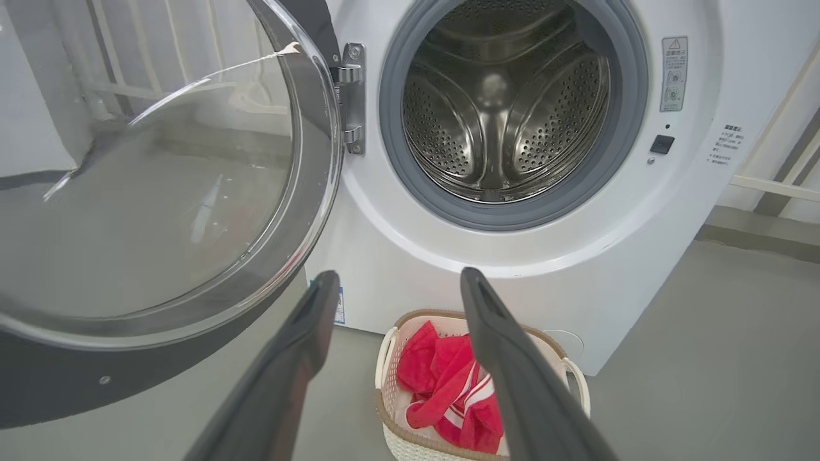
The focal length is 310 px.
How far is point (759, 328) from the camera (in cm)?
73.5
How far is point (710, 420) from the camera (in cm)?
53.1
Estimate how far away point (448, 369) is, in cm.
44.7
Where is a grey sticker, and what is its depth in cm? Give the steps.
Pixel: (674, 73)
Opposite edges: (673, 111), (675, 37)
Size in the image = √((675 - 673)² + (111 - 37)²) = 74 px
Actual size ≈ 8.0 cm
Depth = focal length × actual size / size in the image = 310 × 8.0 / 74 = 33.5 cm
